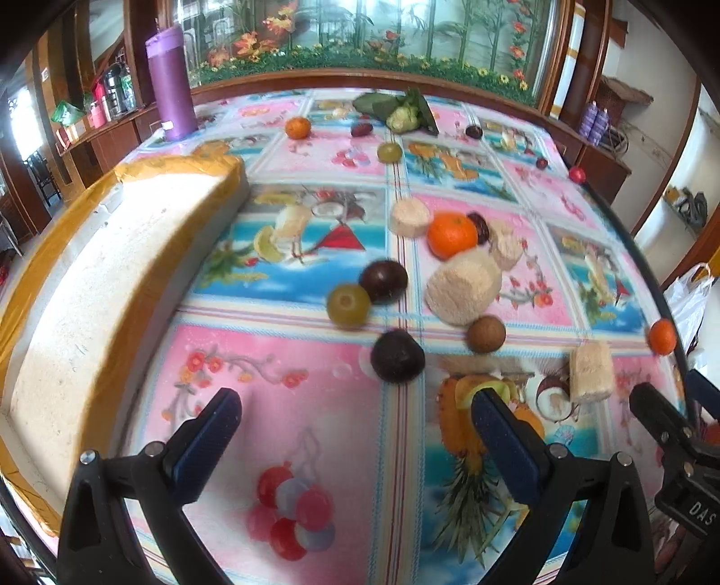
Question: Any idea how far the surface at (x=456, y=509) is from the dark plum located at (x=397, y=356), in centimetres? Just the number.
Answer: 8.0

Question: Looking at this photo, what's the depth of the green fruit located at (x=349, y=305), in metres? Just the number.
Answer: 0.132

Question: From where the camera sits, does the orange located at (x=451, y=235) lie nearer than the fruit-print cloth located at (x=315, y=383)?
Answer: no

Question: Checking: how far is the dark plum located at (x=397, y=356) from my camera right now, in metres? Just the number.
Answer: 0.121

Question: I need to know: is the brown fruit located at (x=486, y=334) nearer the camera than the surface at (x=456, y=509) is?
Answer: no

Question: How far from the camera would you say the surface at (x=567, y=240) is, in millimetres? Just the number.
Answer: 215

